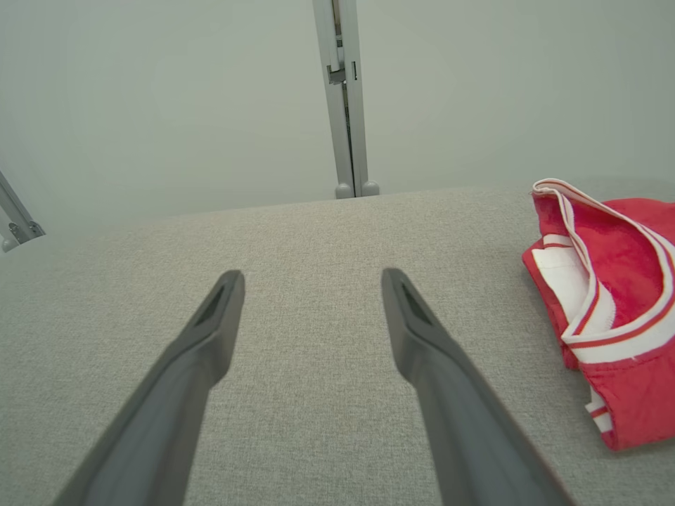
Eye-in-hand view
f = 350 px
Query: The garment at (659,316) or the spot at (289,169): which one is nearer the camera?
Result: Between the garment at (659,316) and the spot at (289,169), the one closer to the camera is the garment at (659,316).
Query: the depth at the spot at (416,304)? Round it.
Result: Relative to the camera, the spot at (416,304) sits at a depth of 9 cm.
Query: Looking at this photo, what's the depth of the spot at (273,93)? Round it.
Result: The spot at (273,93) is at a depth of 75 cm.
